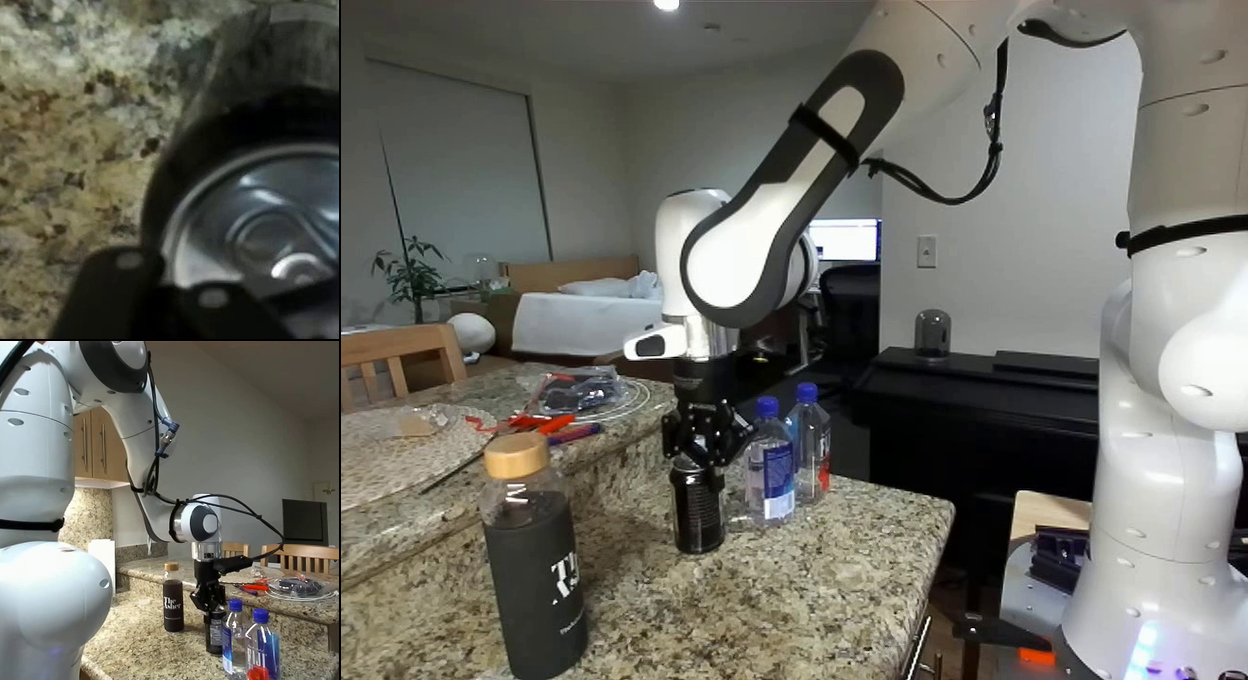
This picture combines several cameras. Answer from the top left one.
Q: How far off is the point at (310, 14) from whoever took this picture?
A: 224 millimetres.
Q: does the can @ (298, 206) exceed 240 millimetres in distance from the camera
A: No.
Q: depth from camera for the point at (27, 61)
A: 259 millimetres.
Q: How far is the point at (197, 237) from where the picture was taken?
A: 156 millimetres.
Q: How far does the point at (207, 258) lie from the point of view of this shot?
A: 157 millimetres.
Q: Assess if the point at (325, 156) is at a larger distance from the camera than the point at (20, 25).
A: No.
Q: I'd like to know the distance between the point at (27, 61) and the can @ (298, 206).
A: 135 millimetres.
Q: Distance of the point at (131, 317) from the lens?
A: 119 millimetres.
